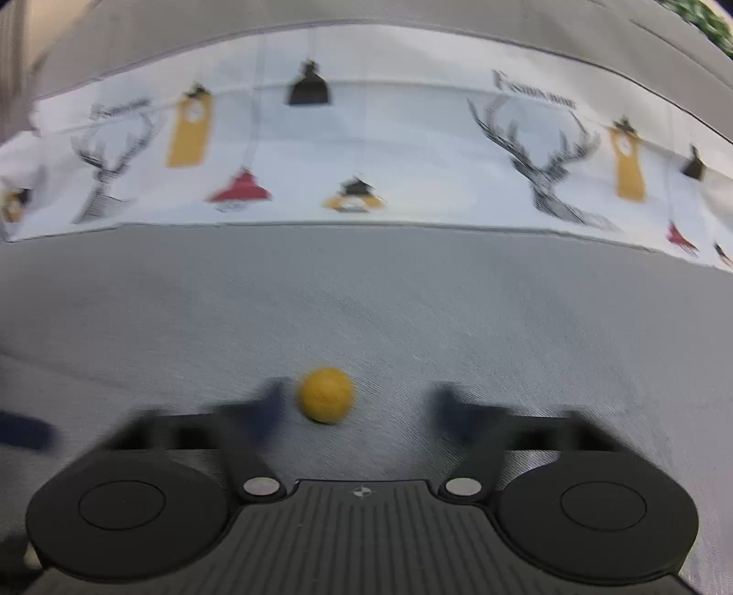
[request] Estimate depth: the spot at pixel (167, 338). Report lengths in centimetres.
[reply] Around 19 cm.
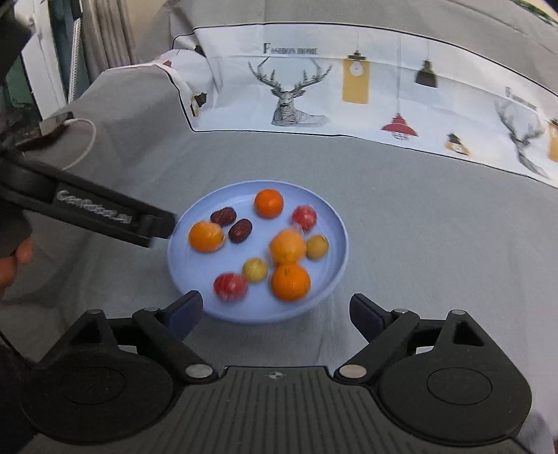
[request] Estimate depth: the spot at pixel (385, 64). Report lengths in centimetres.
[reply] Around 46 cm.
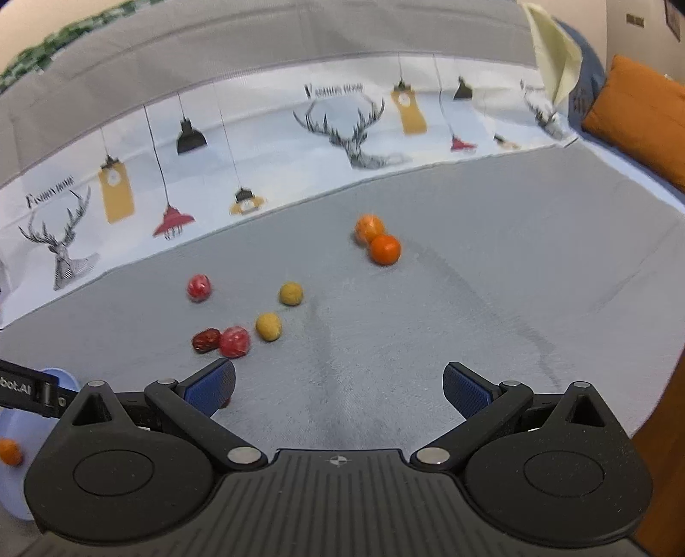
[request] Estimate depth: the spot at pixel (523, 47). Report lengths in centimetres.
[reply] Around 61 cm.
